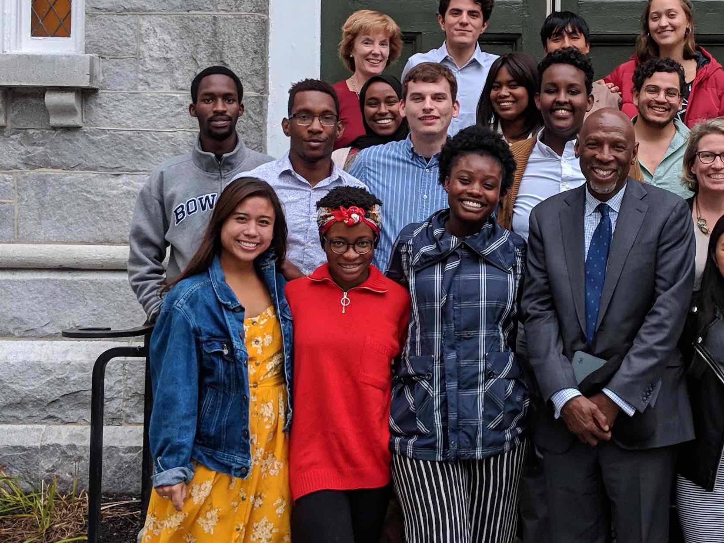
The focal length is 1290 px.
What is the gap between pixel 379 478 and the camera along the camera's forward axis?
13.5 feet

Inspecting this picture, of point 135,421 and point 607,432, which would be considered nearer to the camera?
point 607,432

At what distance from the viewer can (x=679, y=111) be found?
4717 millimetres

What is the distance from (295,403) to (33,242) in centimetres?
290

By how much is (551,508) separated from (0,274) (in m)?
3.47

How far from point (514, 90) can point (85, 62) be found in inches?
96.3

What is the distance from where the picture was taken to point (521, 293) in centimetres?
412

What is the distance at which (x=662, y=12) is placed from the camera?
523 centimetres

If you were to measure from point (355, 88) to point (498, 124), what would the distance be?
0.83 metres

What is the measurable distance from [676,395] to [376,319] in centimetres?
98

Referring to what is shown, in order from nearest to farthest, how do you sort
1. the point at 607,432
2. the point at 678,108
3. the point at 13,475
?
1. the point at 607,432
2. the point at 678,108
3. the point at 13,475

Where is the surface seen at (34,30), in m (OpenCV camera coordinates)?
(-1.66, -1.23, 6.77)

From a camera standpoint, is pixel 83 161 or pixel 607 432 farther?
pixel 83 161

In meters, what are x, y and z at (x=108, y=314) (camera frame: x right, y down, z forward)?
(-1.22, 0.20, 6.51)

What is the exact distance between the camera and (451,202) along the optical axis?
13.4ft

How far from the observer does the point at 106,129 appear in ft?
21.4

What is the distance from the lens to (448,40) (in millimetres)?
5508

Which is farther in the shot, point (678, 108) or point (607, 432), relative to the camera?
point (678, 108)

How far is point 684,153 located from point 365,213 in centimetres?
127

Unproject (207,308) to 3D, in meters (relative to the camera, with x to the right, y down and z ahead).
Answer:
(-0.47, 0.11, 4.11)

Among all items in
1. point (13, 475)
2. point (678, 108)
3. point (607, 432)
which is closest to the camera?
point (607, 432)

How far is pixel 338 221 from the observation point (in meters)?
4.07

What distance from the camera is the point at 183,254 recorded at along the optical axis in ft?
16.2
